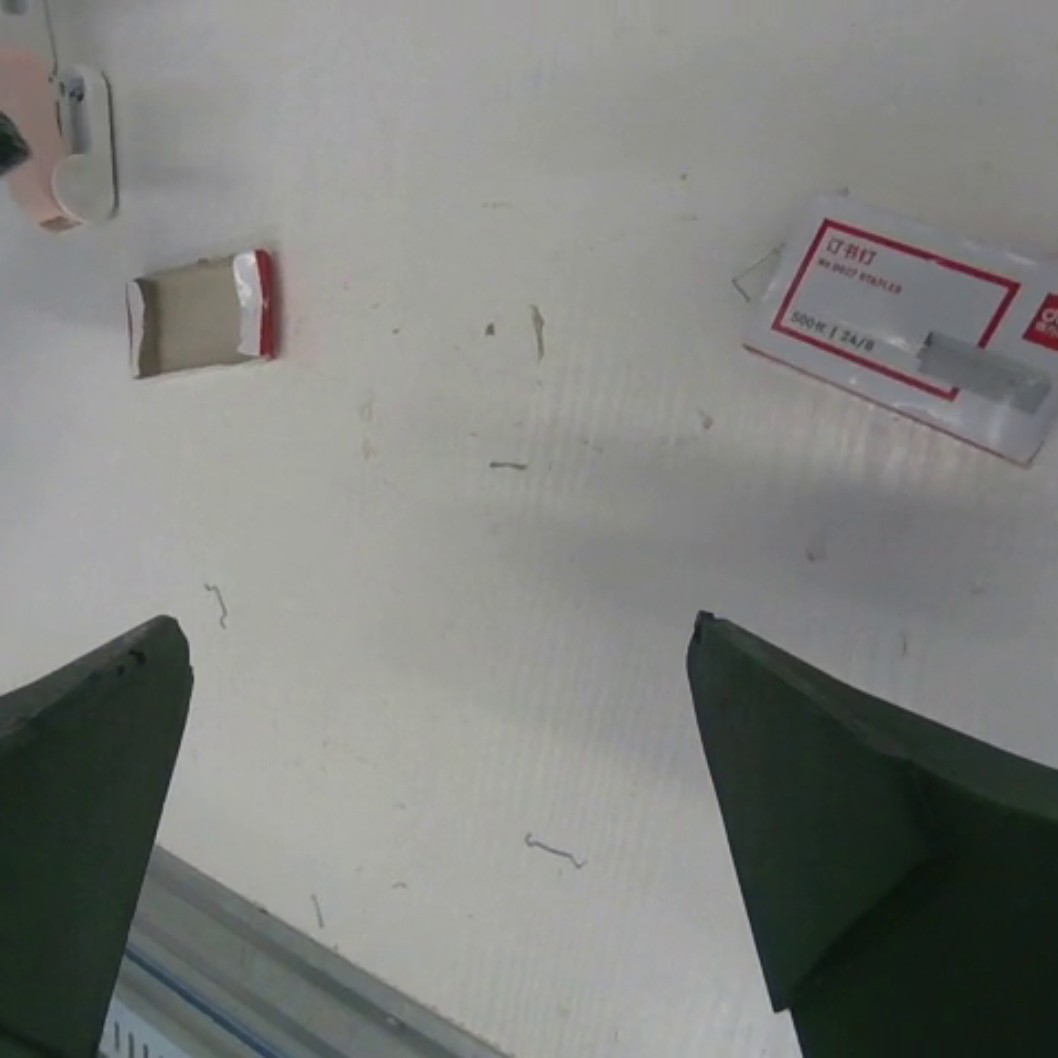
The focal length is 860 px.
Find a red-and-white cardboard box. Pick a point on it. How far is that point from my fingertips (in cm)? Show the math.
Where the fingertips would meet: at (440, 637), depth ~ 14.9 cm
Red-and-white cardboard box: at (966, 336), depth ~ 18.2 cm
Forward = object depth - fingertip depth = 18.2 - 14.9 = 3.3 cm
Right of the fingertips ~ 11.2 cm
Down from the fingertips ~ -6.0 cm
Total distance = sqrt(forward**2 + right**2 + down**2) = sqrt(3.3**2 + 11.2**2 + (-6.0)**2) = 13.1 cm
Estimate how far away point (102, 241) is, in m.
0.356
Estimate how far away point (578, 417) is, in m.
0.247
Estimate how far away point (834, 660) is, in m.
0.215
